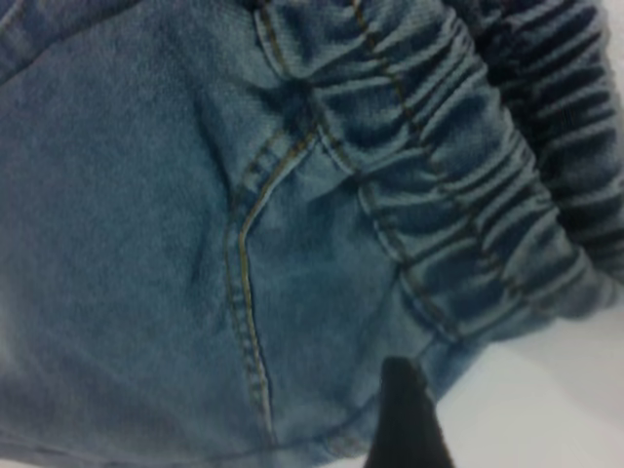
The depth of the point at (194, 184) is 176 mm.
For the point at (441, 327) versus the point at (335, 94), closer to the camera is the point at (335, 94).
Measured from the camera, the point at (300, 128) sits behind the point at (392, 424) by 53 mm.
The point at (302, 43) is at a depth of 133 mm.
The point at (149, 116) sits 168 mm from the camera.
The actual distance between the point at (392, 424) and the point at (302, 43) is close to 84 mm.
